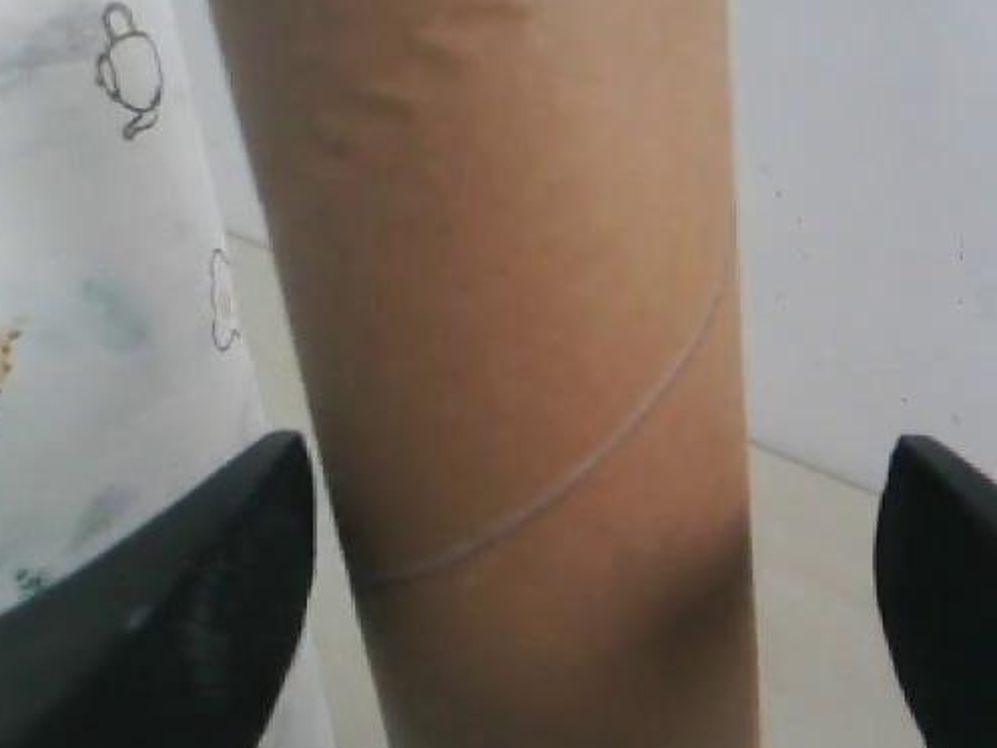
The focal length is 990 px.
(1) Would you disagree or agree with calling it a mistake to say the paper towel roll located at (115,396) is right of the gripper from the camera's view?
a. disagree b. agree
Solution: b. agree
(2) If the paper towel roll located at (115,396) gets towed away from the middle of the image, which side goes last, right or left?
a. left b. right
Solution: b. right
